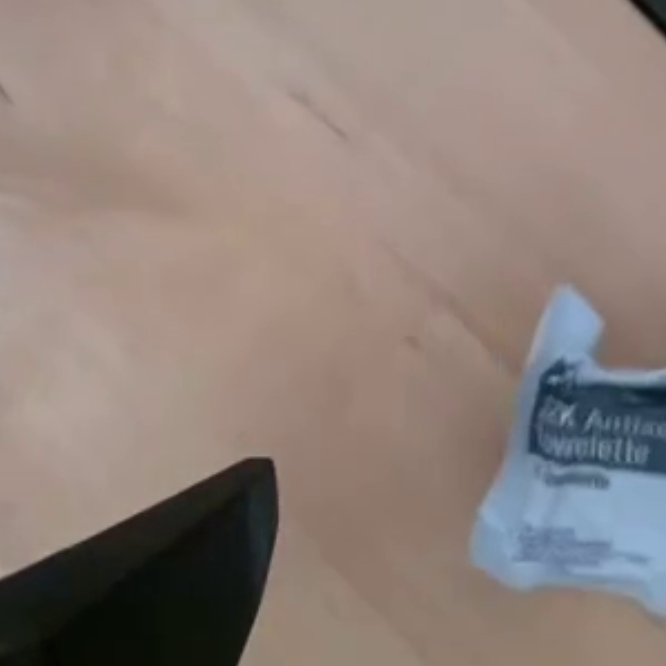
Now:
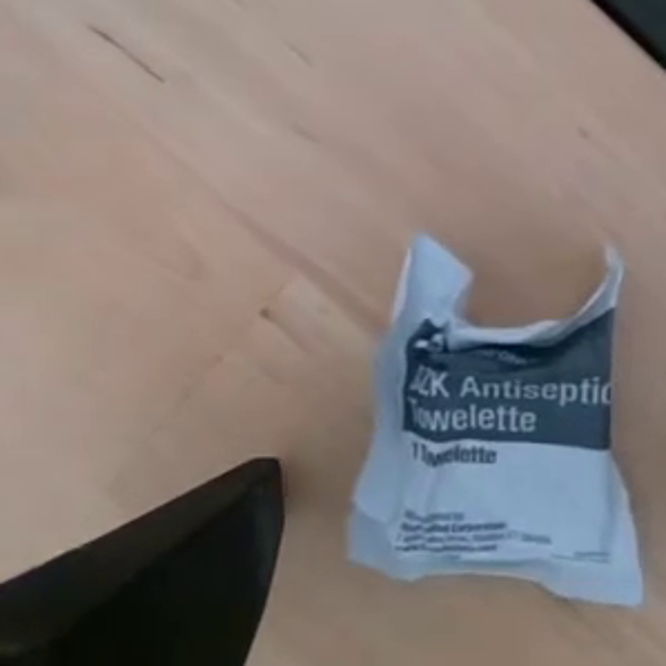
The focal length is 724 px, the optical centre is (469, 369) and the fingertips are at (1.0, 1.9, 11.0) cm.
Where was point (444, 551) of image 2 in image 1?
[555, 564]
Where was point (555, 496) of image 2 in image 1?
[658, 522]
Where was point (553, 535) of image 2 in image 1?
[653, 557]
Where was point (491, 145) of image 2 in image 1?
[622, 212]
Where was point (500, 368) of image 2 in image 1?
[621, 406]
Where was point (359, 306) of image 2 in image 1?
[495, 341]
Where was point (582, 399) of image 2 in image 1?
out of view
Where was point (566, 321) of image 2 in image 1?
out of view
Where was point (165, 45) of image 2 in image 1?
[347, 108]
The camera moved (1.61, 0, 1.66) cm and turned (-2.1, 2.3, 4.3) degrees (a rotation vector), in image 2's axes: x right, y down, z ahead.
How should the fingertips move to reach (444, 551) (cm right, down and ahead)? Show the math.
Same point in image 1: (555, 564)
Lens distortion: small
Corrected for the turn = (555, 564) rotated by (2.1, -2.3, -4.3) degrees = (538, 529)
Parallax in x = 538 - 444 = 94 px
Pixels from centre = 538 - 469 = 69 px
Depth = (focal length * move right - pixels from centre * move ahead) / parallax = (724 * 1.61 - 69 * 1.66) / 94 = (1165.64 - 114.54) / 94 = 1051.1 / 94 = 11.2 cm
Right of the camera = (x - centre x) * depth / focal length = (444 - 469) * 11.2 / 724 = -0.4 cm
Down from the camera = (y - centre y) * depth / focal length = (551 - 369) * 11.2 / 724 = 2.8 cm
From the fingertips = (right, down, depth) - fingertips = (-0.4, 2.8, 11.2) - (1.0, 1.9, 11.0) = (-1.4, 0.9, 0.2) cm
Between the fingers? yes
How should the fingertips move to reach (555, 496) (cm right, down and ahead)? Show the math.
Same point in image 1: (658, 522)
Lens distortion: small
Corrected for the turn = (658, 522) rotated by (2.1, -2.3, -4.3) degrees = (636, 480)
Parallax in x = 636 - 555 = 81 px
Pixels from centre = 636 - 469 = 167 px
Depth = (focal length * move right - pixels from centre * move ahead) / parallax = (724 * 1.61 - 167 * 1.66) / 81 = (1165.64 - 277.22) / 81 = 888.42 / 81 = 11.0 cm
Right of the camera = (x - centre x) * depth / focal length = (555 - 469) * 11.0 / 724 = 1.3 cm
Down from the camera = (y - centre y) * depth / focal length = (496 - 369) * 11.0 / 724 = 1.9 cm
From the fingertips = (right, down, depth) - fingertips = (1.3, 1.9, 11.0) - (1.0, 1.9, 11.0) = (0.3, 0.0, 0.0) cm
Between the fingers? yes
